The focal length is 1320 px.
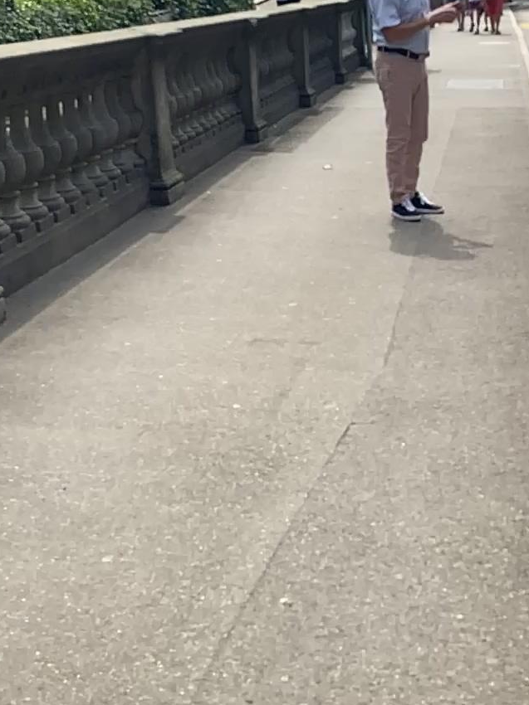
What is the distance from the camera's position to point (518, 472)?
381 centimetres

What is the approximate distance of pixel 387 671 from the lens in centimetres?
276

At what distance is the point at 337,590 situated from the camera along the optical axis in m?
3.12

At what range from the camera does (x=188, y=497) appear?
145 inches

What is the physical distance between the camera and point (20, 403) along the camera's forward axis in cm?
440

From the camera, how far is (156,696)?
2.70m

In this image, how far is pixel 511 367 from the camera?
4.83 metres
